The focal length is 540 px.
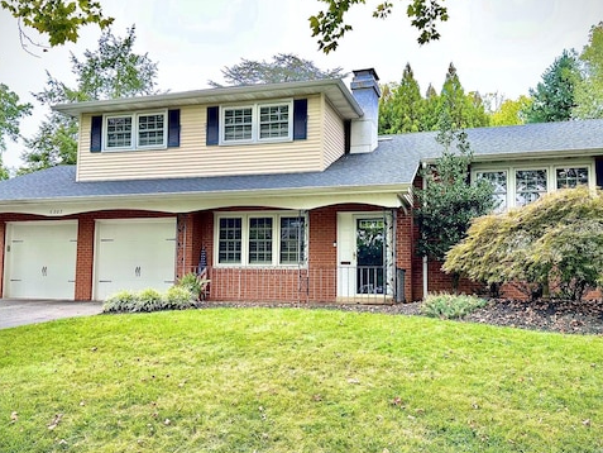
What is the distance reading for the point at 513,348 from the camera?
287 inches

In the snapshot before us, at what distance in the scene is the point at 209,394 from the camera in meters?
5.91

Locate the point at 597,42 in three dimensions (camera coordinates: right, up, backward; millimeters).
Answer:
(12790, 7951, -23521)

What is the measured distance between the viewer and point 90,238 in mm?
14788

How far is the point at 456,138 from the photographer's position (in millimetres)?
13743

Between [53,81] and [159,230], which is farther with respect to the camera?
[53,81]

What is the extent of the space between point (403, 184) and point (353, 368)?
5.62 m

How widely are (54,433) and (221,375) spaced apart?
194 cm

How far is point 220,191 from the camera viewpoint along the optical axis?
12.4 metres

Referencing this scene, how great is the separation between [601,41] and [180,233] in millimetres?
20229

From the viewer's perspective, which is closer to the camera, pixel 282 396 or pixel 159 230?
pixel 282 396

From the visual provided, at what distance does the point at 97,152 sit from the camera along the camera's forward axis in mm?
15495

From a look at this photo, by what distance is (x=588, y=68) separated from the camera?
26.4 meters

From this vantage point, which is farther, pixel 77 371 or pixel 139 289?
pixel 139 289

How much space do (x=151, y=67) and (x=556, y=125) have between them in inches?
982

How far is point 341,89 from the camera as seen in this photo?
44.0 ft

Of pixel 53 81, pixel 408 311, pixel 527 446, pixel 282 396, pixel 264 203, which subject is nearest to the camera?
pixel 527 446

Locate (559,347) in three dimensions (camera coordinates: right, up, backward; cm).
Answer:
(350, -164, -733)

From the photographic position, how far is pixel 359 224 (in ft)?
43.5

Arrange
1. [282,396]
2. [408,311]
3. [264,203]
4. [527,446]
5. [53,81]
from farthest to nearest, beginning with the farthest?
[53,81] → [264,203] → [408,311] → [282,396] → [527,446]

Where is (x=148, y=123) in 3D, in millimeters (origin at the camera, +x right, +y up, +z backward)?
(-4286, 2883, -15152)

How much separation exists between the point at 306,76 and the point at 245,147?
863 inches

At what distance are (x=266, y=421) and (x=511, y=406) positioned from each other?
98.4 inches
